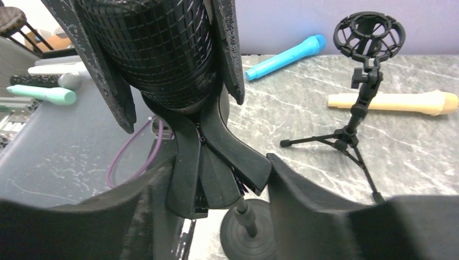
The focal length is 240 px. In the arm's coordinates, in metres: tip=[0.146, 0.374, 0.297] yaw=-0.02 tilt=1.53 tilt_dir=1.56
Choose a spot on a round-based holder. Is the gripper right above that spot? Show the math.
Round-based holder: pixel (244, 247)
Where the gripper would land: (224, 158)
Error right in the image ≈ -0.007 m, ignoring height (the point only appears right of the landing spot because of the viewpoint)
Error up in the image ≈ 0.002 m
Image right, in the arm's axes = (cos(yaw), sin(yaw)) = (cos(-0.02), sin(-0.02)) = (1.000, -0.020)
Image up, in the arm's axes = (-sin(yaw), cos(yaw)) = (0.020, 1.000)
Move = error right × image right + error up × image up = -0.007 × (1.000, -0.020) + 0.002 × (0.020, 1.000) = (-0.007, 0.002) m
Goal = tip + move = (0.146, 0.374) + (-0.007, 0.002) = (0.139, 0.376) m
Distance to move = √((-0.007)² + 0.002²) = 0.007 m
Lined up (within 0.02 m)? 0.007 < 0.02, so yes
